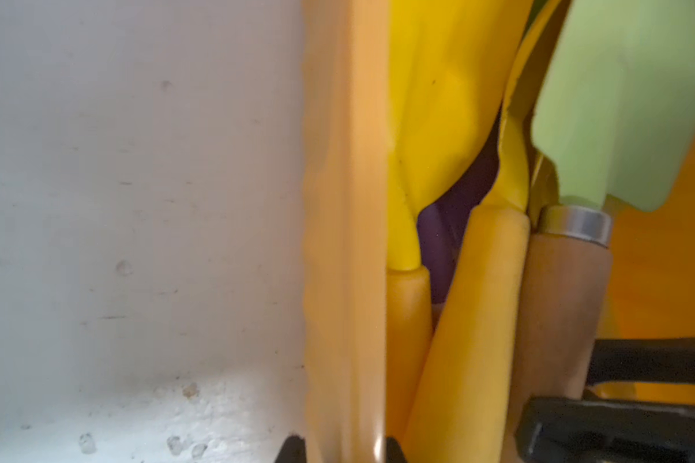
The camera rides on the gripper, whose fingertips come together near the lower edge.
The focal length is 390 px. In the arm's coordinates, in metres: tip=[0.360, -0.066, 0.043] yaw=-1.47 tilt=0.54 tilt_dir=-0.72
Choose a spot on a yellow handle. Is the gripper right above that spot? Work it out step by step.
Yellow handle: at (457, 418)
Spot straight below the gripper: (305, 391)
Offset right in the picture: about 0.033 m
Offset up in the picture: about 0.002 m
Picture right, in the arm's axes = (cos(yaw), sin(yaw)) = (cos(-1.47), sin(-1.47)) = (0.101, -0.995)
Picture up, in the arm's axes = (-sin(yaw), cos(yaw)) = (0.995, 0.101)
Move = offset right * picture right + offset up * picture up = 0.033 * (0.101, -0.995) + 0.002 * (0.995, 0.101) = (0.005, -0.033) m
Goal = tip + move = (0.360, -0.066) + (0.005, -0.033) = (0.365, -0.099) m
Distance to move = sqrt(0.005^2 + (-0.033)^2) = 0.033 m
Lined up (within 0.02 m)? 0.033 >= 0.02, so no
